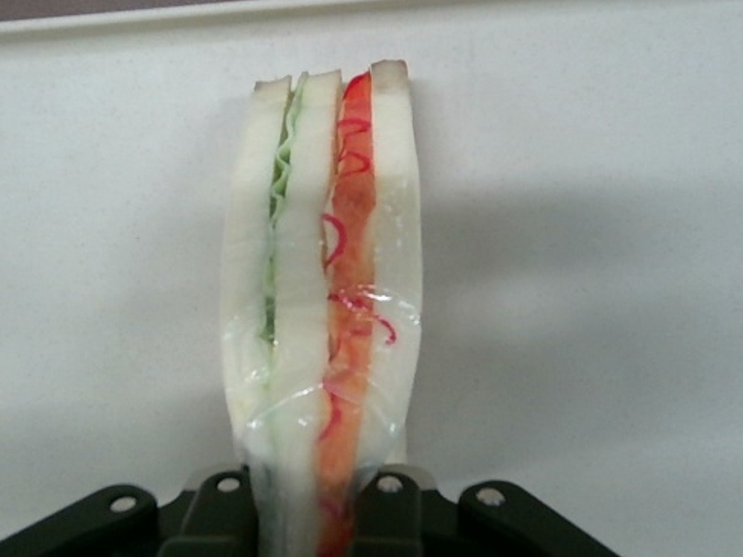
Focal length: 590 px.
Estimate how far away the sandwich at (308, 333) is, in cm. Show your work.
True size ≈ 4.4 cm
Endpoints: (221, 333), (420, 333)
Size in pixels = 420 - 221 = 199 px
Depth = focal length × true size / size in pixels = 590 × 4.4 / 199 = 13.0 cm
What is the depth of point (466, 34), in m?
0.197
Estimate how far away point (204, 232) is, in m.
0.208
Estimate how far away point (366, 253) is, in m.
0.130
